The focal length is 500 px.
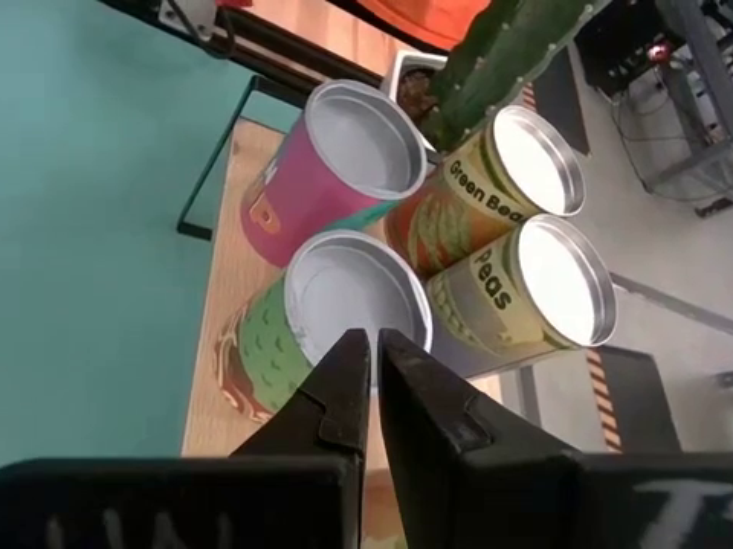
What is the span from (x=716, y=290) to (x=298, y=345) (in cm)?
347.7

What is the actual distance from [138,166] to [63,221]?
7.9 centimetres

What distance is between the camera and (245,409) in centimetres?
22.5

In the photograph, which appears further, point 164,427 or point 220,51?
point 220,51

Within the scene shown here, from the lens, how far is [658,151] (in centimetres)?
328.0

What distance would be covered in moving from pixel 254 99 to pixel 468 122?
0.220 metres

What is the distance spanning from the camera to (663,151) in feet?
10.746

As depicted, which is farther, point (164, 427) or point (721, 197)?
point (721, 197)

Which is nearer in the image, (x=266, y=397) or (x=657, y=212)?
(x=266, y=397)

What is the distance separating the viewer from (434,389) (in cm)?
7.7

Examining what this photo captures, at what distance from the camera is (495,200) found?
10.23 inches

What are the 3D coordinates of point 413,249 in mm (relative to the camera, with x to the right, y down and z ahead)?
(28, -16, 311)

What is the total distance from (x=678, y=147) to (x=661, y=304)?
4.244 feet

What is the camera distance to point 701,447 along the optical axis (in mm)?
2230

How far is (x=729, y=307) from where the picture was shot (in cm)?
297.1

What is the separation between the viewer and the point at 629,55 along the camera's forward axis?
11.028 feet

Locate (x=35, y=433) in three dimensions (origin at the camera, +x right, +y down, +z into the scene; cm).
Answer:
(-20.8, 10.1, 29.9)
